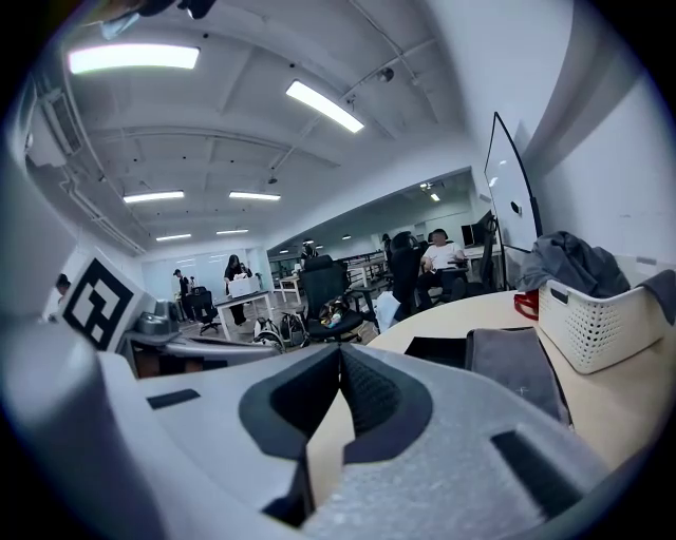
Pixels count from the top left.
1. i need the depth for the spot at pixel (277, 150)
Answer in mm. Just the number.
2602
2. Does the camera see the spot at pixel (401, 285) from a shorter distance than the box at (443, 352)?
no
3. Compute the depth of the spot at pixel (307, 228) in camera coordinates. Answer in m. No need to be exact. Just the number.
4.65
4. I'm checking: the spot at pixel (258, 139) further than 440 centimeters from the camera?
no
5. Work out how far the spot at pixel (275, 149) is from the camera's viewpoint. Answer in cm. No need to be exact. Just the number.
253
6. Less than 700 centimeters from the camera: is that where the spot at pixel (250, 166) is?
yes
